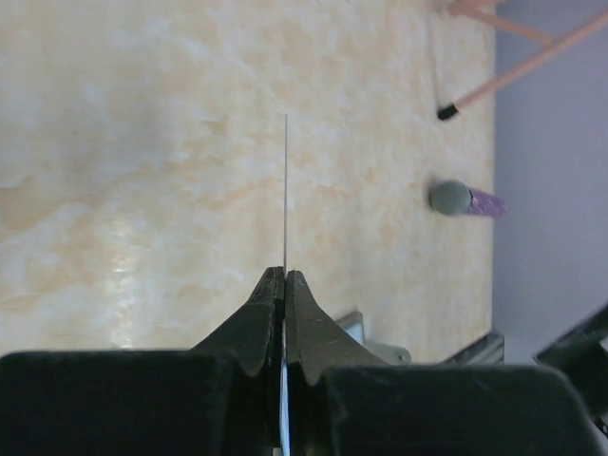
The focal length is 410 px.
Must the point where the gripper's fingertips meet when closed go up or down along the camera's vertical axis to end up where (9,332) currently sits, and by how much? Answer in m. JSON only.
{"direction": "down", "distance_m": 0.038}

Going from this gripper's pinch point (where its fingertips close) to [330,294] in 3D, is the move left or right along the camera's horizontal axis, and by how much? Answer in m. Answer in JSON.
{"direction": "right", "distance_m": 0.034}

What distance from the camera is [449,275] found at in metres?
0.650

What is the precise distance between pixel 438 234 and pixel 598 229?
33.8cm

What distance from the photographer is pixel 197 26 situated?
0.299 meters

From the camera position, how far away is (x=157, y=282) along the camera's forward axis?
0.281 metres

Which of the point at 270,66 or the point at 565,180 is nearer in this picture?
the point at 270,66

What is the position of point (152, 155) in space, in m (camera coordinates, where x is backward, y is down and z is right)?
(-0.276, -0.050, -0.104)

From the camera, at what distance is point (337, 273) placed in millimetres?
435

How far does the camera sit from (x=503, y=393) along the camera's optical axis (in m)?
0.032

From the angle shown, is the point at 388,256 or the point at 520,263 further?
the point at 520,263

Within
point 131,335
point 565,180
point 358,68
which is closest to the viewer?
point 131,335

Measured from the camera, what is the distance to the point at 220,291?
322 millimetres

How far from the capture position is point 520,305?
2.717ft

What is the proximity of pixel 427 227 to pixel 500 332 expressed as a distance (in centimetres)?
41.0

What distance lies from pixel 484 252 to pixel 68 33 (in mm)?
719

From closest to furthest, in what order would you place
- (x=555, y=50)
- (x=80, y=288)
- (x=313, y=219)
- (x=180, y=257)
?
(x=80, y=288) → (x=180, y=257) → (x=313, y=219) → (x=555, y=50)

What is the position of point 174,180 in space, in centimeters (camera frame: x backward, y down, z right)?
(-28.9, -3.4, -9.3)

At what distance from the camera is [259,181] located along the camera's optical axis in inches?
13.80

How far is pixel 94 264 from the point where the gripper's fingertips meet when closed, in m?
0.159

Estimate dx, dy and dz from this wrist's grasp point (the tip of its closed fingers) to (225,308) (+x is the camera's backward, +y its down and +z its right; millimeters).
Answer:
(-178, 45, -56)

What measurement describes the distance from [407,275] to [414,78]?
10.29 inches

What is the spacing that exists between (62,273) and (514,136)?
0.825m

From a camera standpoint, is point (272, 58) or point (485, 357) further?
point (485, 357)

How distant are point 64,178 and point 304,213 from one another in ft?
0.702

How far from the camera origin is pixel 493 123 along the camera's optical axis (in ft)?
2.566

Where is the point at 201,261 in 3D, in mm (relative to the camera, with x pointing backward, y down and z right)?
(-309, 26, -78)
